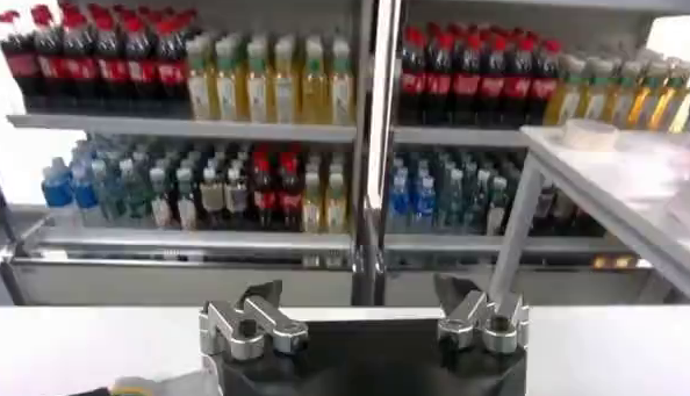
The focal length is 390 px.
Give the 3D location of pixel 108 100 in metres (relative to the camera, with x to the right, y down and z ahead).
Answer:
(-0.612, -0.252, 1.003)

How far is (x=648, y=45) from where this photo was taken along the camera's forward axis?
1275 mm

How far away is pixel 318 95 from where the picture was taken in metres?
1.000

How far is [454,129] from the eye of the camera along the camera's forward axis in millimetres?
1014

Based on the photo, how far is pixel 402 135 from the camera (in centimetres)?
100.8

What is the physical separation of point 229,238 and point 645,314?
38.62 inches

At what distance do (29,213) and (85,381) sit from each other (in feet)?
6.610

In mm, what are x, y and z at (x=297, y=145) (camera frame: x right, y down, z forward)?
(-147, -163, 1214)

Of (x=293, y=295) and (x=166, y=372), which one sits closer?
(x=166, y=372)

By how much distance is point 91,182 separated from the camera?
3.528ft

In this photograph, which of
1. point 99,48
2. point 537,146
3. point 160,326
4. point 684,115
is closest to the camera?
point 160,326

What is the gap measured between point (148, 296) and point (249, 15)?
912 millimetres

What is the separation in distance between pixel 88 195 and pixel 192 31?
53.7cm

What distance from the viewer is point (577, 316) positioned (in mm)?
339

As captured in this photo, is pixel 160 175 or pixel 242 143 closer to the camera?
pixel 160 175

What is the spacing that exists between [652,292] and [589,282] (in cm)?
19.3

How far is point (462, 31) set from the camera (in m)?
1.072

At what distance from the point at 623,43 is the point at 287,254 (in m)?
1.327

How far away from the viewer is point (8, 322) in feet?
1.005

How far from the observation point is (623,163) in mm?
703

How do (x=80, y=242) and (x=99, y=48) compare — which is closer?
(x=99, y=48)

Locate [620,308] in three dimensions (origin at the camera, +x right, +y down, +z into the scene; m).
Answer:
(0.260, 0.104, 0.351)

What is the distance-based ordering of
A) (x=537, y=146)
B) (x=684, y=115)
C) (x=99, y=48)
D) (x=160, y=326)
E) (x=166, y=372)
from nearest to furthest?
1. (x=166, y=372)
2. (x=160, y=326)
3. (x=537, y=146)
4. (x=99, y=48)
5. (x=684, y=115)
